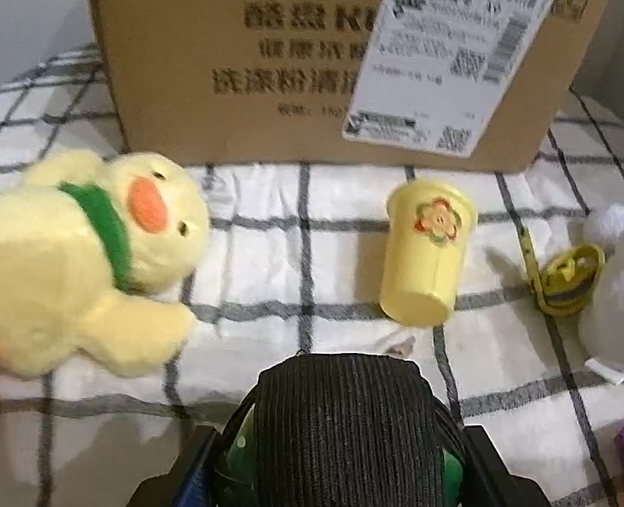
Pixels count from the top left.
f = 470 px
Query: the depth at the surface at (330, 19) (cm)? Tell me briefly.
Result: Estimated at 18.9 centimeters.
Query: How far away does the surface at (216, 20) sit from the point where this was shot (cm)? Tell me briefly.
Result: 18.6 centimeters or so.
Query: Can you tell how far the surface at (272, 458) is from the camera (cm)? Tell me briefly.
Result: 8.7 centimeters from the camera.
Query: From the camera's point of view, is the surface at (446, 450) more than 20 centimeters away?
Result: no
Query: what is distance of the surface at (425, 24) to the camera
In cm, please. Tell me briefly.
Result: The camera is 18.9 centimeters from the surface at (425, 24).
